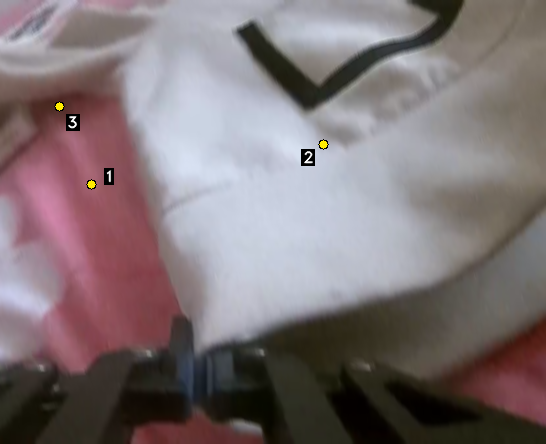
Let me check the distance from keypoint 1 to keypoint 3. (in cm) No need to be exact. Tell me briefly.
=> Looks like 15 cm.
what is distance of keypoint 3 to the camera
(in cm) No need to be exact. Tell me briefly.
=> It's about 41 cm away.
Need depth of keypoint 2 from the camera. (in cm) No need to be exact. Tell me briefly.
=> I'd estimate 22 cm.
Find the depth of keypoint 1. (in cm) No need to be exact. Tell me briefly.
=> Around 31 cm.
